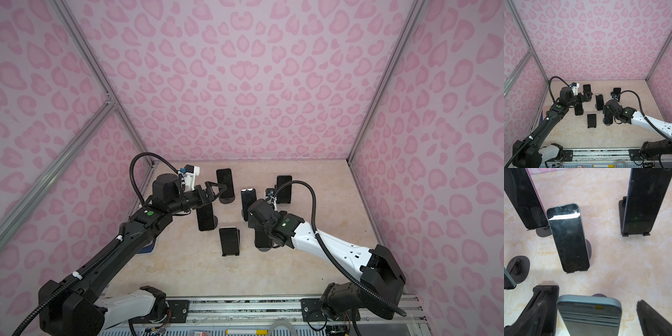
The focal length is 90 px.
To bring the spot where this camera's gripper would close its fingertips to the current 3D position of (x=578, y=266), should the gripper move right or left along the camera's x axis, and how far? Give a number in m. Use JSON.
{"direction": "left", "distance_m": 0.026}

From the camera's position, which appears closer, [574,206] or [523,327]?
[523,327]

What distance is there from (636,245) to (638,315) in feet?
0.665

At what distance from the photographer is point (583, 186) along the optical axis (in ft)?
1.176

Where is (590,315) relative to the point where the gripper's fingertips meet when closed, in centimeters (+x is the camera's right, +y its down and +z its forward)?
(0.1, 1.6, 1.1)

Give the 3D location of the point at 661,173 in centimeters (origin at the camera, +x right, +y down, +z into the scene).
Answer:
(12.8, -12.7, 15.9)

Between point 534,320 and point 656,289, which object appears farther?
point 656,289

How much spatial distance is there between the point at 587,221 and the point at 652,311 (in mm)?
280

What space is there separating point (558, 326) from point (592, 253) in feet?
0.634

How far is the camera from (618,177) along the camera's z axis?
1.120 feet

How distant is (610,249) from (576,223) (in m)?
0.122

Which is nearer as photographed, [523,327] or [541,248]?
[523,327]

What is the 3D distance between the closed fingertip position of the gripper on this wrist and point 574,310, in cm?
2.2

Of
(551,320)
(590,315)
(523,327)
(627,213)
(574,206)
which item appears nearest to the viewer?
(523,327)

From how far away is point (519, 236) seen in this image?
340 millimetres

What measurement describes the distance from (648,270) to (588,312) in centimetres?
20.2

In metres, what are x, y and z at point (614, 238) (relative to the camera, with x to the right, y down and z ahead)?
(0.080, -0.037, 0.275)

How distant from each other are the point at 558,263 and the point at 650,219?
10.53 inches

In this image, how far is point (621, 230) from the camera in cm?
26.2

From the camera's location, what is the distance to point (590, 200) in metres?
0.332

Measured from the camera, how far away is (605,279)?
0.247 meters

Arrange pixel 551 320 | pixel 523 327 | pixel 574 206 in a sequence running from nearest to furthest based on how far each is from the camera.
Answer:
pixel 523 327 → pixel 574 206 → pixel 551 320

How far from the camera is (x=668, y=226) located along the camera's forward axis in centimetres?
25.8

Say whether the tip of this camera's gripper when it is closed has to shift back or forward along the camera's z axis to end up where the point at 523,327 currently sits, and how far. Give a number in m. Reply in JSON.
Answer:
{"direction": "back", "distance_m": 0.025}

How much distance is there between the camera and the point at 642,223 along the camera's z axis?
225 millimetres

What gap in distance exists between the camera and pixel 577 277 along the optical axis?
10.32 inches

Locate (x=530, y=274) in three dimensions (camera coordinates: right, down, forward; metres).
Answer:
(-0.174, 0.063, 0.290)
